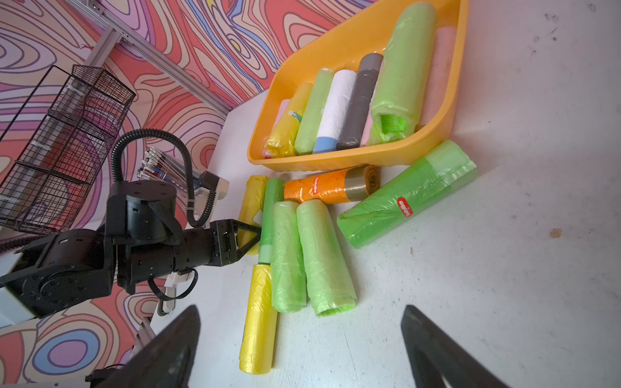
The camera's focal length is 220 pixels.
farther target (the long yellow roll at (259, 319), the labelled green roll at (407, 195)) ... the long yellow roll
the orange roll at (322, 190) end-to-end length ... 0.15 m
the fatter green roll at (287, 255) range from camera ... 0.31 m
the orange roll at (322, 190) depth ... 0.32 m
